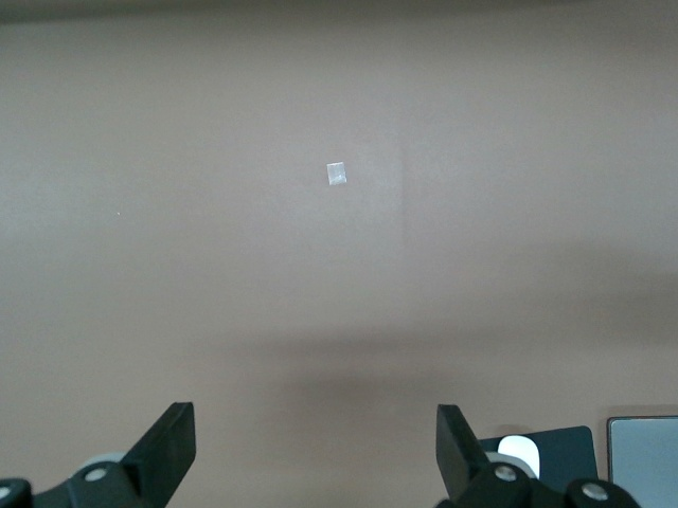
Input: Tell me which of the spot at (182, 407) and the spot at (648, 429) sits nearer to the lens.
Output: The spot at (182, 407) is in front.
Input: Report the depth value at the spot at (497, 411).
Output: Its depth is about 583 millimeters.
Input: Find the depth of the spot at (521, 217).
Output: Around 570 millimeters.
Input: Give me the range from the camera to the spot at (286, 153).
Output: 586 millimeters, roughly.
